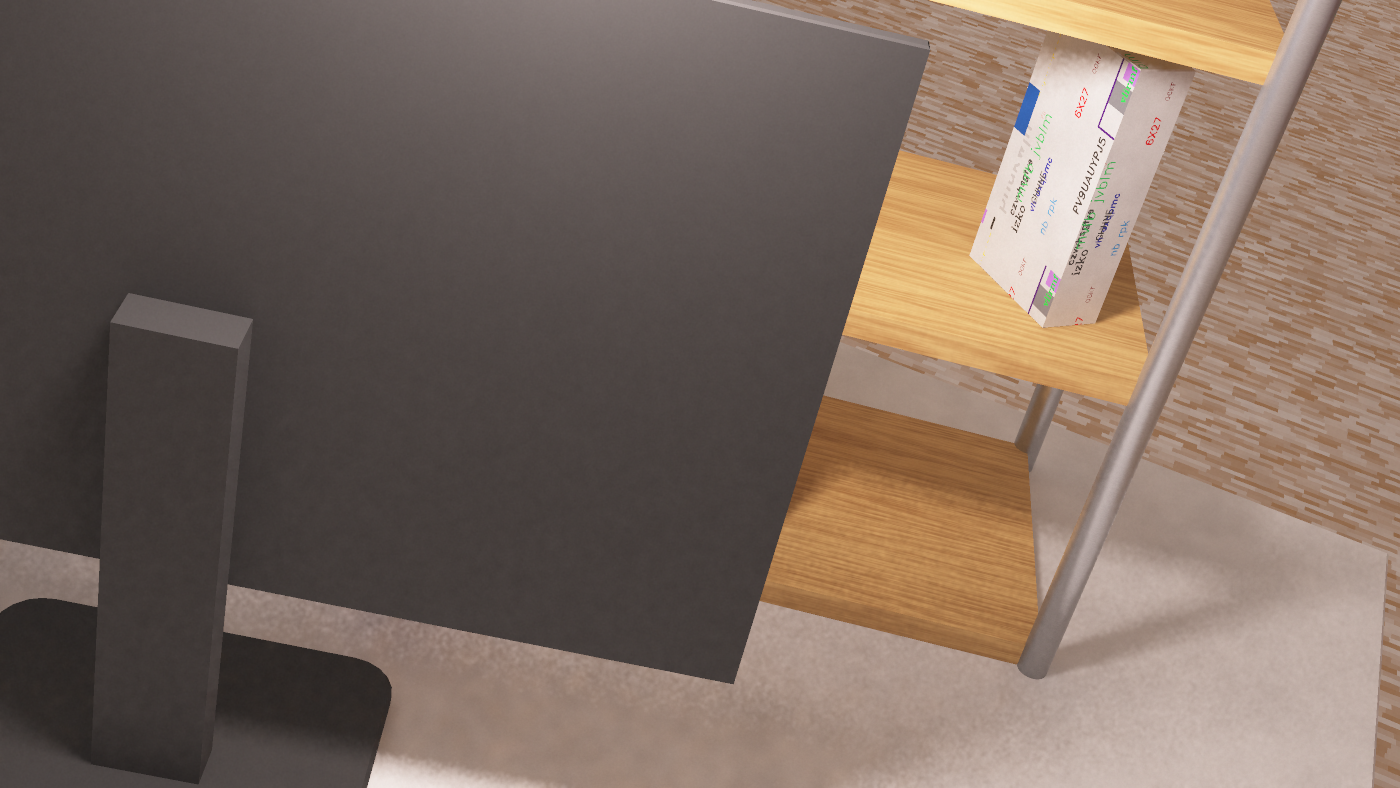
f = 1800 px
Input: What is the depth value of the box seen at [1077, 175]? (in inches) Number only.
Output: 40.4
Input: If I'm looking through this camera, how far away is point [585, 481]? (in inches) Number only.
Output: 33.0
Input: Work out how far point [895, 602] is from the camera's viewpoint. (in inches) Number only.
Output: 45.6
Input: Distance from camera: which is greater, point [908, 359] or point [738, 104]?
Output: point [908, 359]
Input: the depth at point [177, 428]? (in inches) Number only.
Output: 31.5
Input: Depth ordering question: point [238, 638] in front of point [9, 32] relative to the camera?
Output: No.
